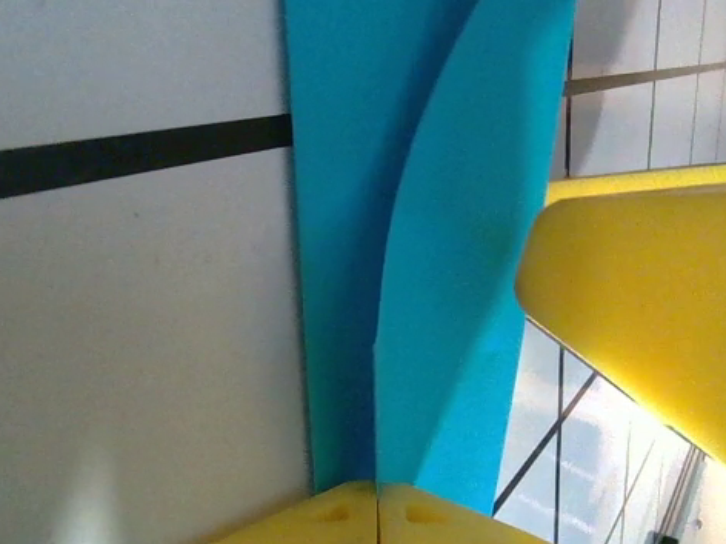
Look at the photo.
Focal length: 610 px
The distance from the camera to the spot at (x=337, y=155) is 83 mm.
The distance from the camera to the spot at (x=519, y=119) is 100 mm.
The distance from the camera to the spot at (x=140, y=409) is 66 mm.
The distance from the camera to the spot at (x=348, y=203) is 85 mm.
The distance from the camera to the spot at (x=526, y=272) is 80 mm.
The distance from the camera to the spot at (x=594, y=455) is 234 mm.
